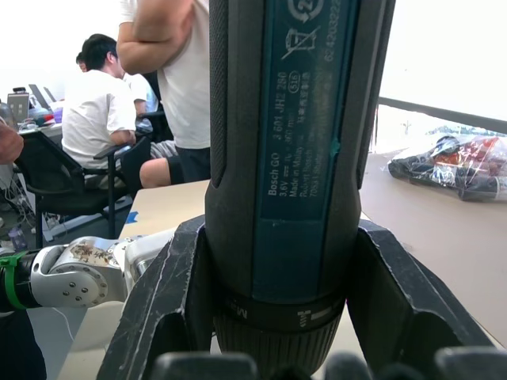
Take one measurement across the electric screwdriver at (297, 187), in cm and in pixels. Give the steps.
True size ≈ 3.1 cm
Edge pixels: (209, 185), (358, 189)
Apparent size = √((358 - 209)² + (189 - 185)²) = 149 px
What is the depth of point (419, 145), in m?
0.618
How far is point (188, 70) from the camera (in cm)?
90.6
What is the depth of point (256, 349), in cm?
7.7
